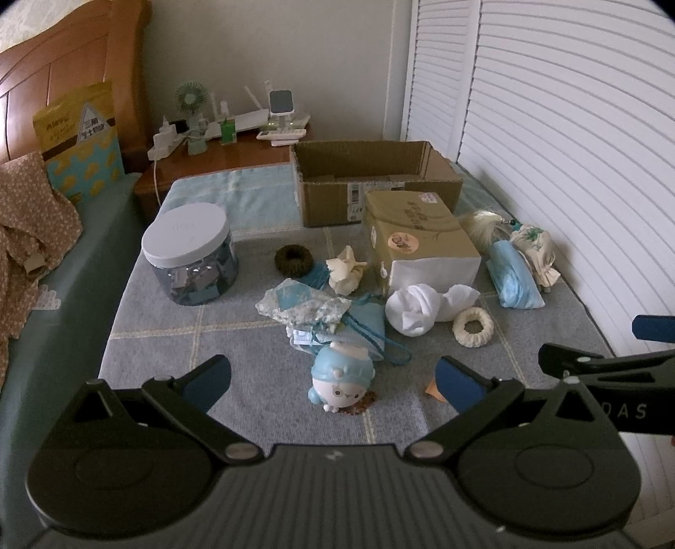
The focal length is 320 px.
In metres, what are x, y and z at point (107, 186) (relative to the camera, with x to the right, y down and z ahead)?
(-0.646, -0.277, 0.693)

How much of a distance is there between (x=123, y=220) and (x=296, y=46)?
0.745 metres

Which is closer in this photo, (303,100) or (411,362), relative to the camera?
(411,362)

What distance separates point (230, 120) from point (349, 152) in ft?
1.632

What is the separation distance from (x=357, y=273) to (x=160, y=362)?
22.0cm

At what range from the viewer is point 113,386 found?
23.9cm

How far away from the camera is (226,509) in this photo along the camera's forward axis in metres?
0.041

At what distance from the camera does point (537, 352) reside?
267 millimetres

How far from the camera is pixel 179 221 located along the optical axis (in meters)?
0.308

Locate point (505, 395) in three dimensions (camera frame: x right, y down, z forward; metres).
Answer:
(0.051, 0.033, 0.079)

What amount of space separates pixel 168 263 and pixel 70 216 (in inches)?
22.68

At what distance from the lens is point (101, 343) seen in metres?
0.534

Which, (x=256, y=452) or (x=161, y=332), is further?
(x=161, y=332)

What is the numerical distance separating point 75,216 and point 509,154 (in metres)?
0.941

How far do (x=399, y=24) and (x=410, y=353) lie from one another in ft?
3.422

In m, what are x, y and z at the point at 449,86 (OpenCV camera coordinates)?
(0.293, -0.499, 0.644)

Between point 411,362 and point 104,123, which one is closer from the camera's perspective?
point 411,362

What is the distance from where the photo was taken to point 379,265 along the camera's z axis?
32.3 centimetres

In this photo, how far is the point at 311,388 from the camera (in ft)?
0.766

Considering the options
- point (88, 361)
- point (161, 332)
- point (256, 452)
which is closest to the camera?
point (256, 452)

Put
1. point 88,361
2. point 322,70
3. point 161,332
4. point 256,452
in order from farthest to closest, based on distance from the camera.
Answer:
point 322,70
point 88,361
point 161,332
point 256,452

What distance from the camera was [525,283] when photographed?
0.971 ft

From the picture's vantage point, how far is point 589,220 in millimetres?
300
